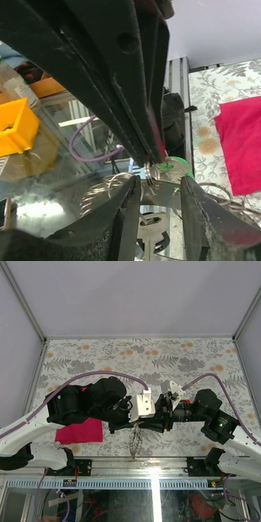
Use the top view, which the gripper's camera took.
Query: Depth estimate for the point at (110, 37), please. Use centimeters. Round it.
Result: 10
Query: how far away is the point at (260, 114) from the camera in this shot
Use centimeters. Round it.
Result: 52
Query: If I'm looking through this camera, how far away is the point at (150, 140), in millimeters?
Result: 145
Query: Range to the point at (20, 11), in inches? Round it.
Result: 4
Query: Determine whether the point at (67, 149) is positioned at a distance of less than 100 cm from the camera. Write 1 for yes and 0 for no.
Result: 1
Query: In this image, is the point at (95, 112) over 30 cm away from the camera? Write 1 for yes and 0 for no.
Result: 0
